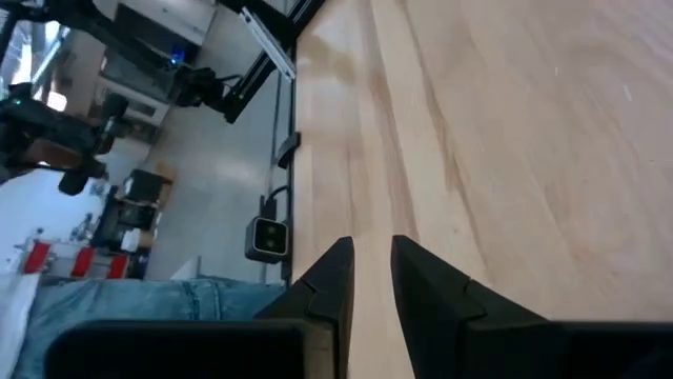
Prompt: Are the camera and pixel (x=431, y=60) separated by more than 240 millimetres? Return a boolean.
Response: True

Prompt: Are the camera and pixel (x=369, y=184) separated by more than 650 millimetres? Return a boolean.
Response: False

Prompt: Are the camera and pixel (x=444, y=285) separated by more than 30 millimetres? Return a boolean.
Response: True

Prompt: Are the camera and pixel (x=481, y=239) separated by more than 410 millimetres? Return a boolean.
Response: False

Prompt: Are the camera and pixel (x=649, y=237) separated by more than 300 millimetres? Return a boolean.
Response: False

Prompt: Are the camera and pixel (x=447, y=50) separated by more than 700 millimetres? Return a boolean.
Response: False

